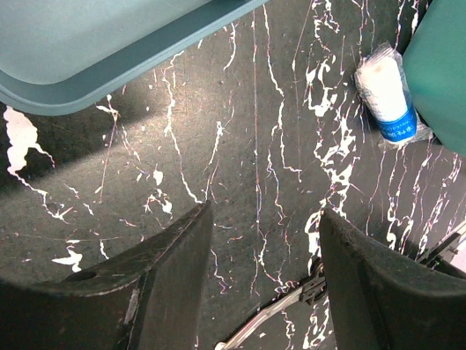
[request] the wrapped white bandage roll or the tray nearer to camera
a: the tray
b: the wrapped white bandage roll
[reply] a
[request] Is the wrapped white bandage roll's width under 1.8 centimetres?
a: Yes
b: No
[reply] b
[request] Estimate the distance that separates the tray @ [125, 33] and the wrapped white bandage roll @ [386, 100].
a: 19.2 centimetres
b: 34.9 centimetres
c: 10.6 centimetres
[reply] a
